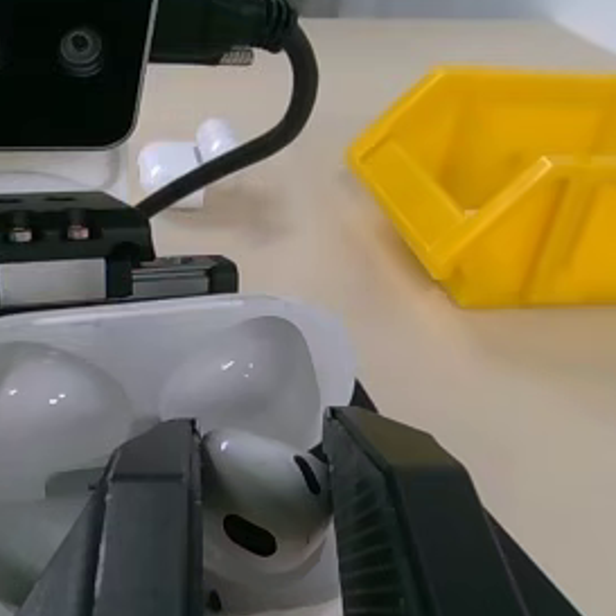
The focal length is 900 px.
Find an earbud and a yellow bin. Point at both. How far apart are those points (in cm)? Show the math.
Earbud: pixel (267, 490), depth ≈ 10.1 cm
Yellow bin: pixel (533, 186), depth ≈ 38.4 cm
Offset in the image plane ≈ 16.7 cm
Depth offset = 38.4 - 10.1 = 28.3 cm
Total distance = sqrt(offset in the image plane^2 + depth offset^2) = sqrt(16.7^2 + 28.3^2) = 32.9 cm
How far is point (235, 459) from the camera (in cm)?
10.2
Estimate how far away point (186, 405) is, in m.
0.117
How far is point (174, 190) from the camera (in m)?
0.261
